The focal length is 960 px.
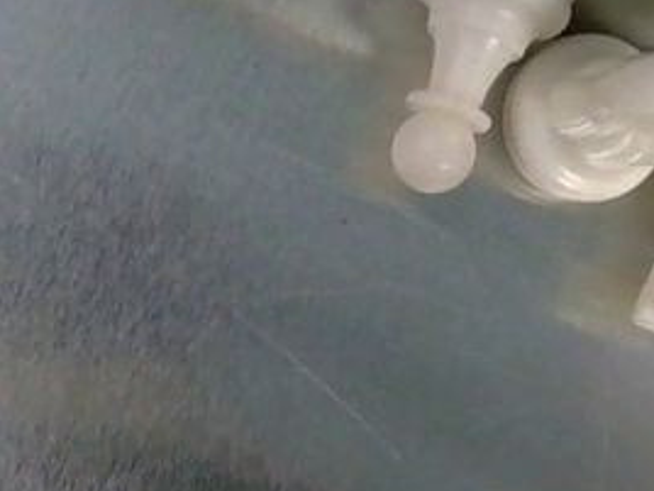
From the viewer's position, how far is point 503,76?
10.9 centimetres

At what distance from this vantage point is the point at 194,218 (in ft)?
0.333

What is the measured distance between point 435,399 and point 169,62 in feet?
0.156

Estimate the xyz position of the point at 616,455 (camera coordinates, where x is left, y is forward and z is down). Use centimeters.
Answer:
(-3.3, 11.6, 2.4)

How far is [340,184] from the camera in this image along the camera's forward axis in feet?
0.351

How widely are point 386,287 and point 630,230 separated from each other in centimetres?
3.1

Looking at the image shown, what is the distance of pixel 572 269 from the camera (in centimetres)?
11.6

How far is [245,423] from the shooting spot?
0.103m

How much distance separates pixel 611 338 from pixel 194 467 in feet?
0.168

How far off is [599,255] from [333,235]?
0.108ft

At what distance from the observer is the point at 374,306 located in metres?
0.108

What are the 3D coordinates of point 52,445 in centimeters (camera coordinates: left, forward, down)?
(2.8, 9.6, 2.1)

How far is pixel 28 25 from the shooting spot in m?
0.097

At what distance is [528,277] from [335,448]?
3.0 centimetres

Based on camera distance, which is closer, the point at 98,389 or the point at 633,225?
the point at 98,389

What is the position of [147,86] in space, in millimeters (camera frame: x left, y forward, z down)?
(19, 100, -17)

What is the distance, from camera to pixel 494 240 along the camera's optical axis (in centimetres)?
11.3

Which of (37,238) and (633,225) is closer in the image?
(37,238)

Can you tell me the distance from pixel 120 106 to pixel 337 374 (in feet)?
0.123

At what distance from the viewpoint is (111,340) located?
0.323 ft
